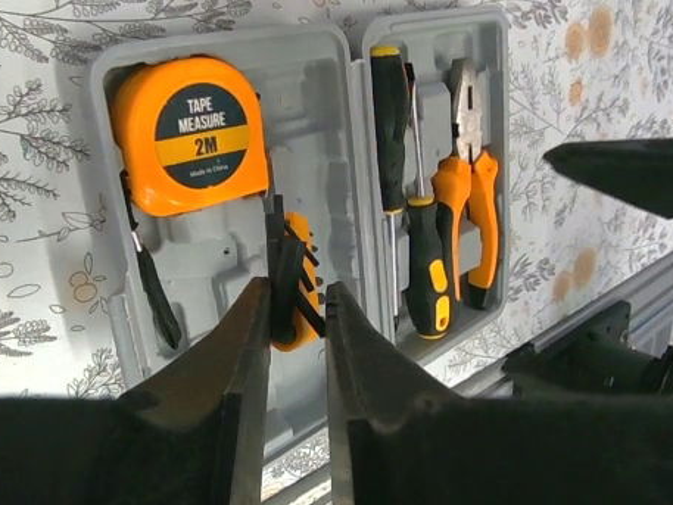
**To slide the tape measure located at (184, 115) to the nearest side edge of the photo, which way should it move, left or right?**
left

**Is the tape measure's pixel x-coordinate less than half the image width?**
yes

